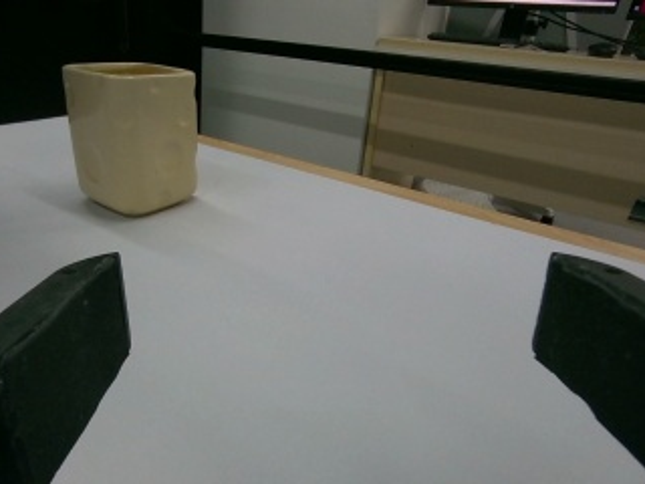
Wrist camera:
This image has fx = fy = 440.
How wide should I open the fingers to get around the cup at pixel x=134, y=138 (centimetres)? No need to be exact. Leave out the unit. 10
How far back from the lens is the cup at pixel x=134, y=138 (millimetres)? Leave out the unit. 323
